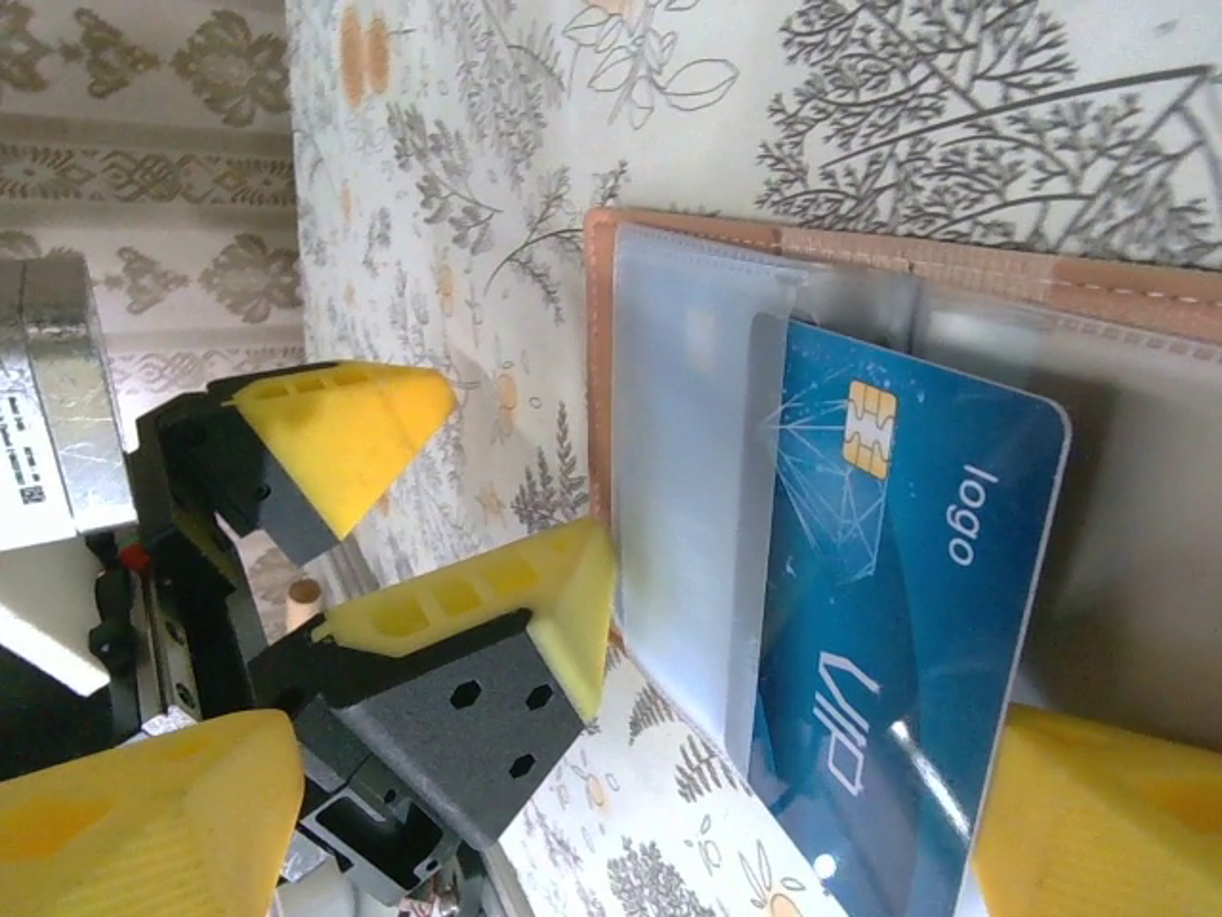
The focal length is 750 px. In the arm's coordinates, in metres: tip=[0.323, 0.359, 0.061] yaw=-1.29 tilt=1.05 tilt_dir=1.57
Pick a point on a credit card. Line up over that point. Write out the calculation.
Credit card: pixel (898, 633)
Going straight down, the gripper lands at: (820, 672)
Offset right in the image ≈ 0.014 m
Offset up in the image ≈ 0.012 m
Image right, in the arm's axes = (cos(yaw), sin(yaw)) = (cos(-1.29), sin(-1.29)) = (0.277, -0.961)
Image up, in the arm's axes = (-sin(yaw), cos(yaw)) = (0.961, 0.277)
Move = offset right · image right + offset up · image up = 0.014 · (0.277, -0.961) + 0.012 · (0.961, 0.277) = (0.015, -0.010) m
New position = tip + move = (0.323, 0.359) + (0.015, -0.010) = (0.338, 0.349) m
Distance to move = √(0.015² + (-0.010)²) = 0.018 m
Lined up to begin with (within 0.02 m)? 0.018 < 0.02, so yes
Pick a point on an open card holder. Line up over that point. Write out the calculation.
Open card holder: pixel (669, 440)
Going straight down, the gripper lands at: (820, 672)
Offset right in the image ≈ -0.040 m
Offset up in the image ≈ 0.029 m
Image right, in the arm's axes = (cos(yaw), sin(yaw)) = (cos(-1.29), sin(-1.29)) = (0.277, -0.961)
Image up, in the arm's axes = (-sin(yaw), cos(yaw)) = (0.961, 0.277)
Move = offset right · image right + offset up · image up = -0.040 · (0.277, -0.961) + 0.029 · (0.961, 0.277) = (0.017, 0.046) m
New position = tip + move = (0.323, 0.359) + (0.017, 0.046) = (0.340, 0.405) m
Distance to move = √(0.017² + 0.046²) = 0.049 m
Lined up to begin with (within 0.02 m)? 0.049 ≥ 0.02, so no
